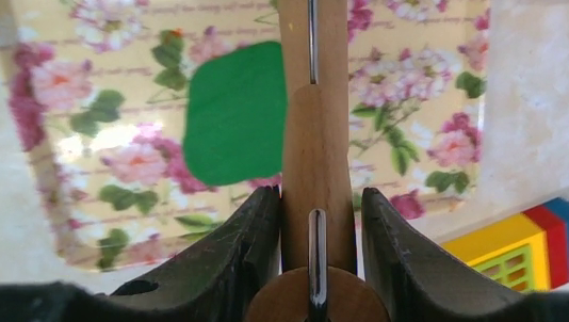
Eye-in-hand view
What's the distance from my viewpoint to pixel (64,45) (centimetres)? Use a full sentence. The range from the camera to pixel (64,45) is 27.5 centimetres.
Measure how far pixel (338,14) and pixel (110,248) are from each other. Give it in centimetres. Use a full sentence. The segment joining pixel (338,14) and pixel (110,248) has a length of 23.4 centimetres.
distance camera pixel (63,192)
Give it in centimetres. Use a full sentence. The camera sees pixel (63,192) at a depth of 31.0 centimetres.
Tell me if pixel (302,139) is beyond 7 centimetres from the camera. yes
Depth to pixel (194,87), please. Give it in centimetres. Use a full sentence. Measured from the camera, pixel (194,87) is 29.2 centimetres away.
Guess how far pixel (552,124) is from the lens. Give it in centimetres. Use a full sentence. Pixel (552,124) has a depth from the camera of 34.6 centimetres.
